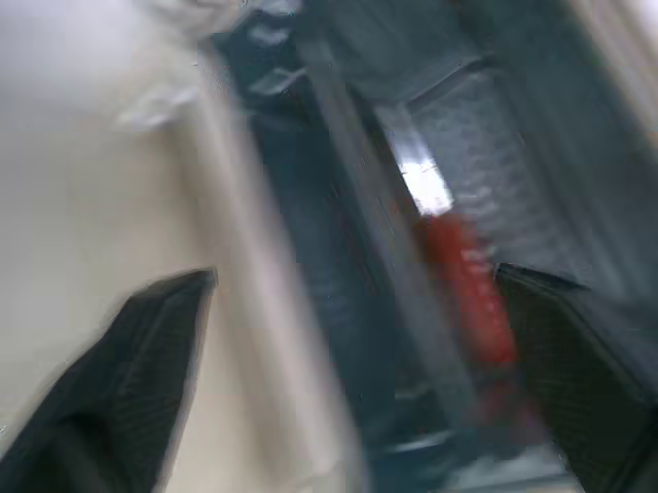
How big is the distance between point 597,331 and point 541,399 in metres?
0.02

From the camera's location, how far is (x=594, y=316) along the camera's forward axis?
0.07 meters

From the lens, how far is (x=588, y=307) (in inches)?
2.73

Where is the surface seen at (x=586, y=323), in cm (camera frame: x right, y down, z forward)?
(4.3, 1.3, 6.6)

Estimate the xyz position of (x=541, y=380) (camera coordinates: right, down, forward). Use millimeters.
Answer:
(41, 26, 76)

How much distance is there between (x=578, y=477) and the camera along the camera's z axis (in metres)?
0.07

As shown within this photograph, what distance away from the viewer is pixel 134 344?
6.2 cm

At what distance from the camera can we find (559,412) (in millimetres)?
71

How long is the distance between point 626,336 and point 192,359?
77mm

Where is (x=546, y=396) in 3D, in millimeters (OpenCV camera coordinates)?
(42, 28, 75)

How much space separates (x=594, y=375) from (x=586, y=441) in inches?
0.49

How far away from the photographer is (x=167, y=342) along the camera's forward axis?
7.0 centimetres

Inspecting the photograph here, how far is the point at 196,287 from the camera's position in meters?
0.09

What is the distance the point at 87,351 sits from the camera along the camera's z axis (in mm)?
61

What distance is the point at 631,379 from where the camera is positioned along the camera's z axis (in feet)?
0.19
